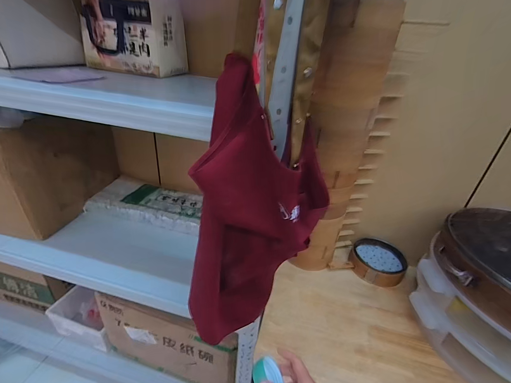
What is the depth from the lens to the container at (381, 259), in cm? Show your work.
Edges: (350, 249), (404, 276)
Actual size parallel to the image plane ≈ 23.3 cm
Size in pixels = √((404 - 350)² + (276 - 249)²) = 60 px
Focal length ≈ 260 px
Distance from the camera = focal length · actual size / size in pixels = 260 · 23.3 / 60 = 101.0 cm
